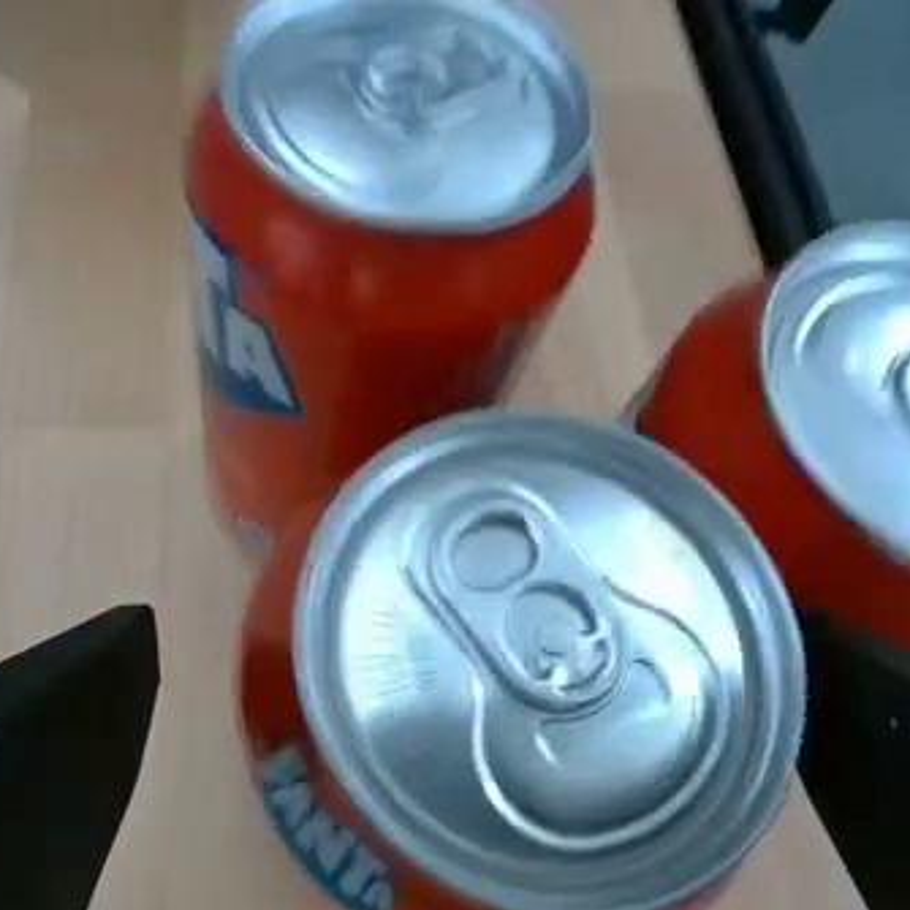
I need the approach-axis distance from the fingertips to the silver can at <408, 104>. around 4.1 centimeters
Gripper-to-silver can at <408, 104> alignment offset, please. 0.3 centimeters to the left, then 6.6 centimeters up
How much farther forward along the gripper's pointing direction is the red can at <903, 395> than the fingertips? around 1.4 centimeters
Compute the up-down displacement of the red can at <903, 395> from the gripper's pointing axis in the end effector's frame. 3.0 centimeters up
